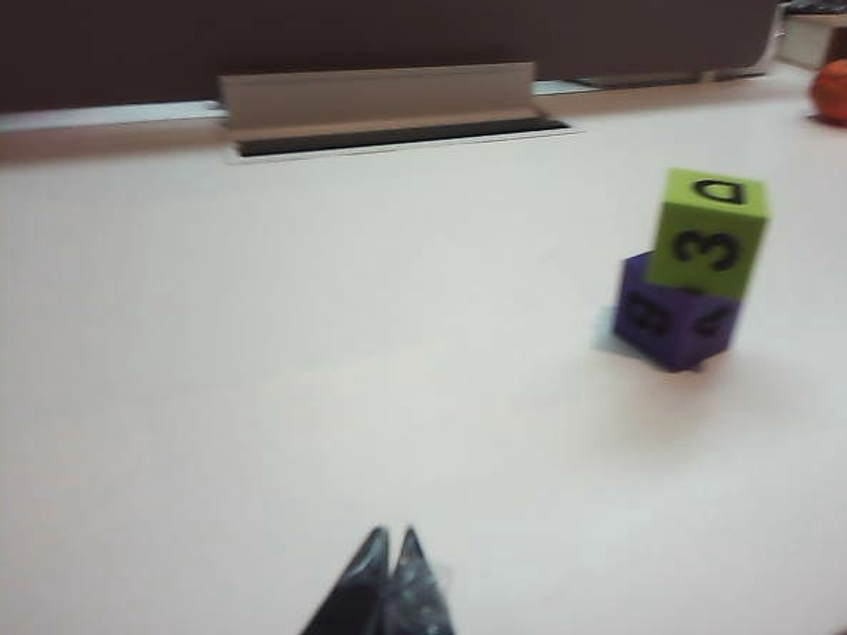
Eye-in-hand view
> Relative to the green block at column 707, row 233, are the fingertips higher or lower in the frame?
lower
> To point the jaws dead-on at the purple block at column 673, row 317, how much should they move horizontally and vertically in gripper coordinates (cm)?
right by 12.4 cm, down by 10.3 cm
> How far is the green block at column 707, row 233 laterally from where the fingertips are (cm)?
right by 13.3 cm
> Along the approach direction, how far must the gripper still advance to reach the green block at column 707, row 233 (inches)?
9.4 in
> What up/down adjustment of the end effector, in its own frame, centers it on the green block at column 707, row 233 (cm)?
down by 5.3 cm
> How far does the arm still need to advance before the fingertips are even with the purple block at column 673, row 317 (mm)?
240 mm
